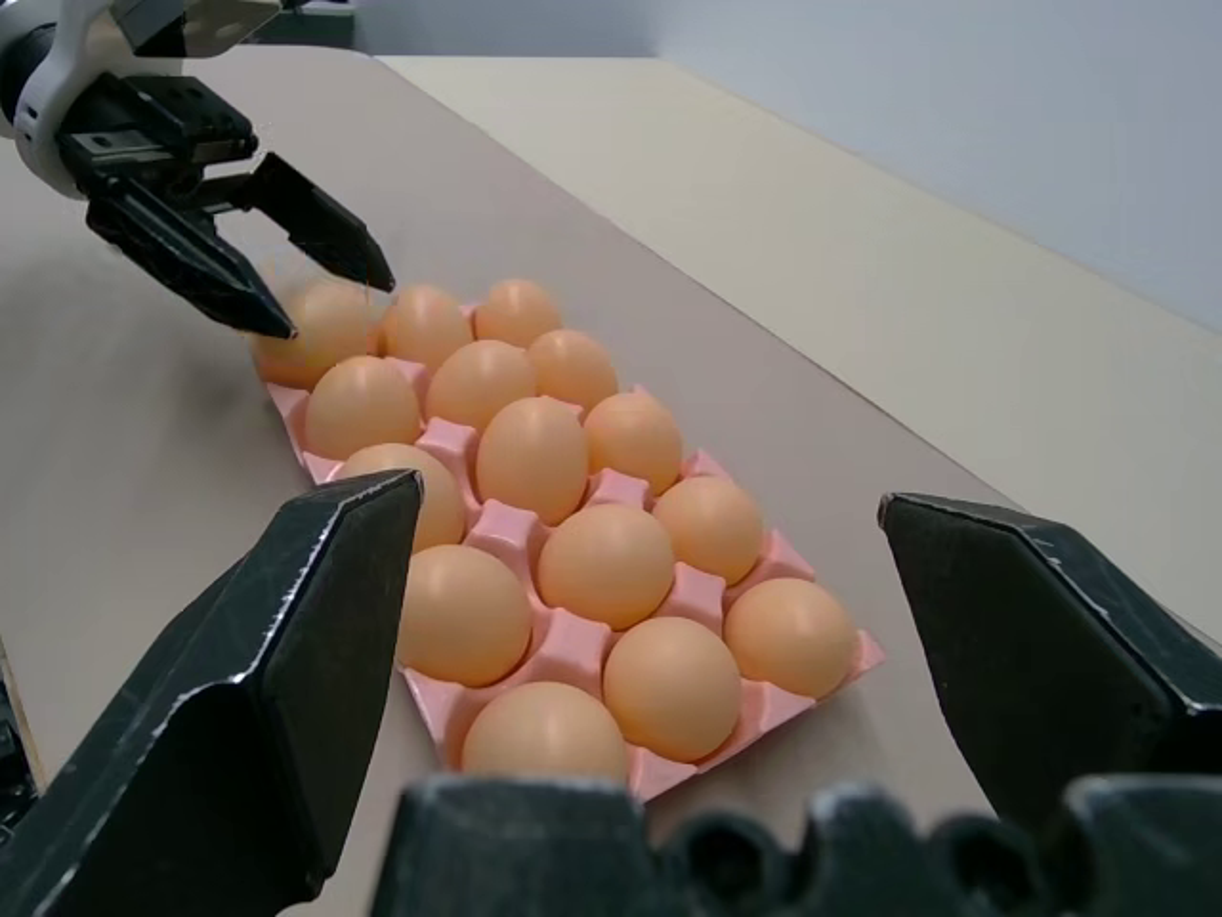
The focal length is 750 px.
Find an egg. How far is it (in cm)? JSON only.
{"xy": [673, 688], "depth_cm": 20.3}
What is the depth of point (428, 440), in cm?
26.7
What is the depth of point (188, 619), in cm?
6.2
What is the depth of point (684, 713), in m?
0.20
